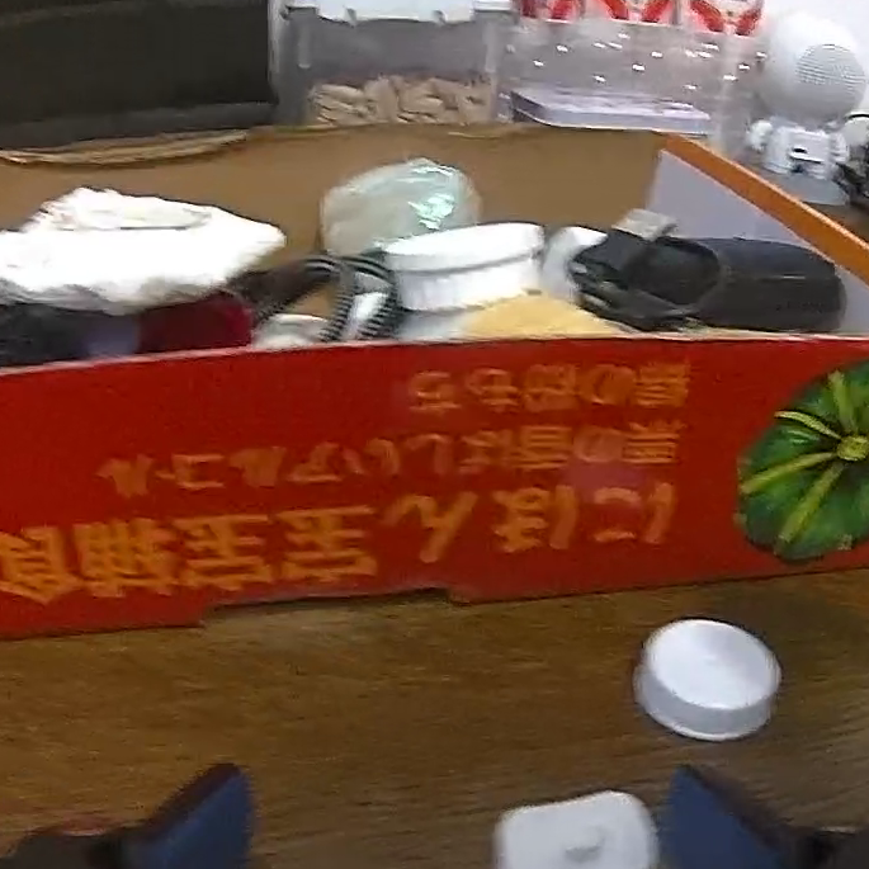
The small white plastic flip cap at [705, 681] sits, compared with the red cardboard box at [121, 492], to the right in the photo.
The way the small white plastic flip cap at [705, 681] must go, vertically in the frame, to land at the red cardboard box at [121, 492] is up.
